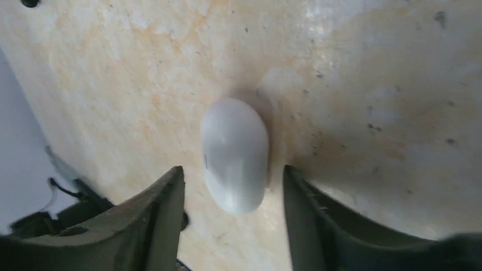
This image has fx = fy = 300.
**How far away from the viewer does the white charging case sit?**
approx. 13 centimetres

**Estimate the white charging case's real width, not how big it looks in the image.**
approx. 3 centimetres

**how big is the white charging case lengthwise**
approx. 6 centimetres

